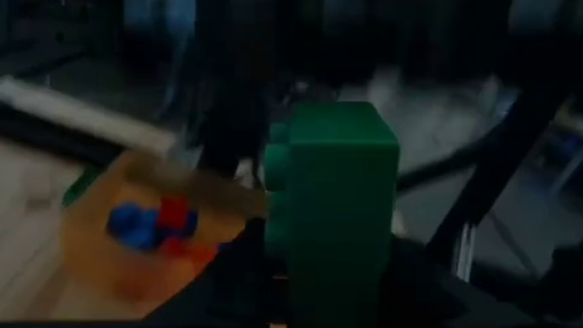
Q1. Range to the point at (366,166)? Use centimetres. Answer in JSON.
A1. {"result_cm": 7.2}

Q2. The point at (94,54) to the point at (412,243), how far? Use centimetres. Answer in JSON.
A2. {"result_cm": 332.4}

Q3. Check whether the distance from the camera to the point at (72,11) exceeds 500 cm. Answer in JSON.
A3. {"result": false}

